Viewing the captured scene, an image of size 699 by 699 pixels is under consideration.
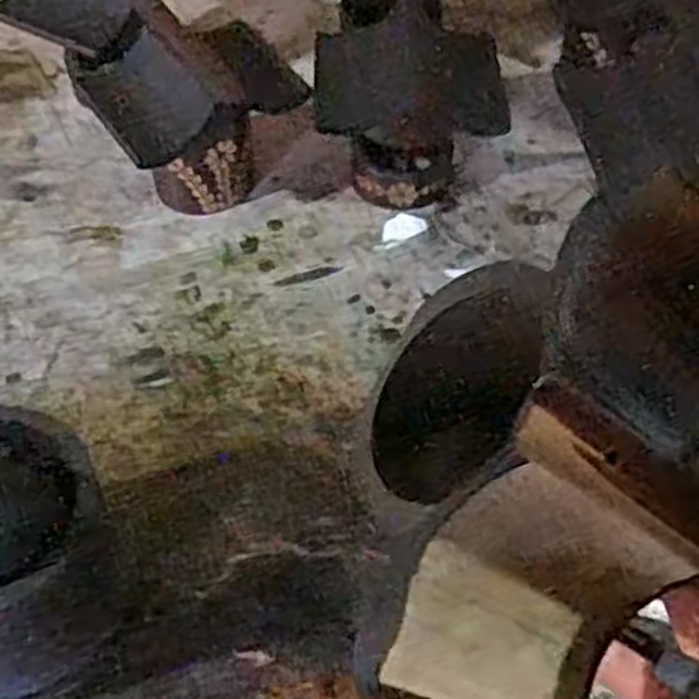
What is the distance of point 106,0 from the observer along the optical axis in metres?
0.601

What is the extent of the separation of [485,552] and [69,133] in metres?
0.565

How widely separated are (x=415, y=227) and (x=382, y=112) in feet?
0.317

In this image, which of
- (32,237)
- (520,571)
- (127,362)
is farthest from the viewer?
(32,237)

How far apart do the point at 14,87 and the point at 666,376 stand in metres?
0.617

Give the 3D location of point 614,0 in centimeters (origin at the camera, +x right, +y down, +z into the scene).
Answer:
(18.8, -24.7, 64.6)

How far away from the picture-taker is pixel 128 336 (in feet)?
1.870

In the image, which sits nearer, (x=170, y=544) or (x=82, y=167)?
(x=170, y=544)

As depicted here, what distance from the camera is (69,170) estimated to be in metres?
0.656

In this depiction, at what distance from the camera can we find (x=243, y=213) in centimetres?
63.3

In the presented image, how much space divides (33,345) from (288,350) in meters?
0.161

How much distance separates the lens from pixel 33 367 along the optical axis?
0.552m

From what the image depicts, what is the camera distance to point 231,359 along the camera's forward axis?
55.9 centimetres

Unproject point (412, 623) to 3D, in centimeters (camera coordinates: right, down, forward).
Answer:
(1.4, 6.2, 20.7)

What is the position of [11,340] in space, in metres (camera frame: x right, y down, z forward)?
(-0.214, -0.006, 0.563)

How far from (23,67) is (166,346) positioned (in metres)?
0.318

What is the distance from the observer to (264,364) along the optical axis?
558mm

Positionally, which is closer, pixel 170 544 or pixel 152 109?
pixel 170 544

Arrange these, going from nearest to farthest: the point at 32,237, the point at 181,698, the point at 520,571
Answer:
1. the point at 520,571
2. the point at 181,698
3. the point at 32,237

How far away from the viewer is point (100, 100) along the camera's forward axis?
1.908 feet

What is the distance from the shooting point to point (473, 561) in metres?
0.215

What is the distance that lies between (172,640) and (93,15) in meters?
0.407
